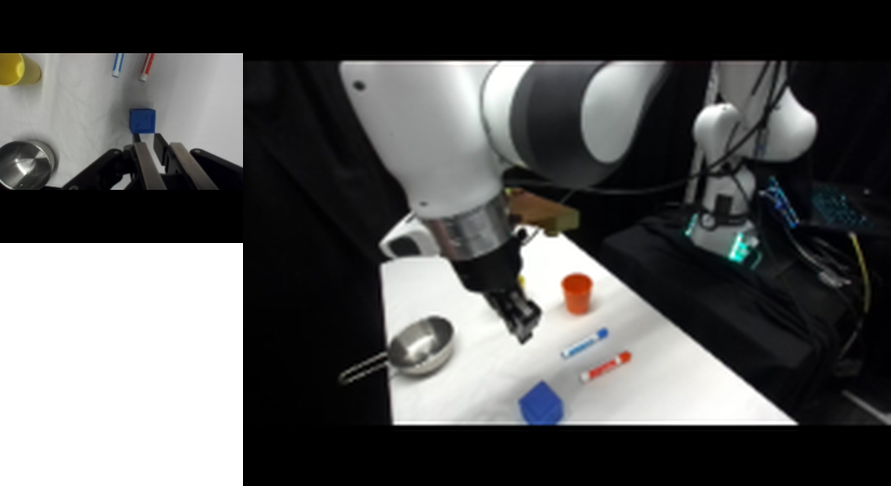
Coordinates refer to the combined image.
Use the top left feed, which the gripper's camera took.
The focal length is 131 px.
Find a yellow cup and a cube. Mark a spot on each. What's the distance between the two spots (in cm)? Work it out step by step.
Yellow cup: pixel (16, 69), depth ≈ 30.9 cm
Cube: pixel (142, 119), depth ≈ 30.3 cm
Gap in the image plane ≈ 31.8 cm
Depth gap = 30.9 - 30.3 = 0.6 cm
Straight-line distance = √(gap in the image plane² + depth gap²) = √(31.8² + 0.6²) = 31.8 cm
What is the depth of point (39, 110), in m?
0.33
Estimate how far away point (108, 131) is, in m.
0.35
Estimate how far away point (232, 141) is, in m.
0.39
